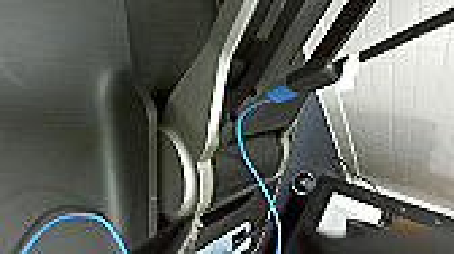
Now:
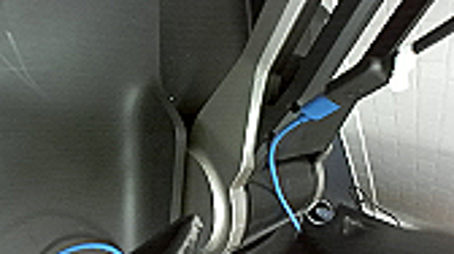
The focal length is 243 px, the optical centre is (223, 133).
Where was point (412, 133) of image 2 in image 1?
[388, 104]
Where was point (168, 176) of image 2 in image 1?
[144, 152]
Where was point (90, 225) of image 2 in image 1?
[77, 198]
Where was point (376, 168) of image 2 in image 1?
[357, 139]
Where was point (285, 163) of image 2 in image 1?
[251, 138]
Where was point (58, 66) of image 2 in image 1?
[31, 57]
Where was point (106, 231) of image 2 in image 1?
[91, 201]
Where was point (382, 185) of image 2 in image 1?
[362, 154]
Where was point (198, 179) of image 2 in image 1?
[169, 152]
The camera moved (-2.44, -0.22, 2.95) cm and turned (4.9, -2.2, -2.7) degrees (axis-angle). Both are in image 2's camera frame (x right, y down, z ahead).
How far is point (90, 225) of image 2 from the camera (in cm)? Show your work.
Same point in image 1: (77, 198)
Lens distortion: small
With the camera's turn undone = (77, 198) rotated by (-4.9, 2.2, 2.7) degrees = (83, 212)
Parallax in y = 212 − 225 = -13 px
Pixels from centre = 212 − 133 = 79 px
Depth = (focal length × move down − pixels from centre × move ahead) / parallax = (243 × (-0.22) − 79 × 2.95) / (-13) = (-53.46 − 233.05) / (-13) = -286.51 / (-13) = 22.0 cm
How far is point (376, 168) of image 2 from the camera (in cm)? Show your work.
Same point in image 1: (357, 139)
Lens distortion: small
With the camera's turn undone = (357, 139) rotated by (-4.9, 2.2, 2.7) degrees = (369, 167)
Parallax in x = 369 − 376 = -7 px, too small to triangulate
Estimated depth ≈ 140.4 cm
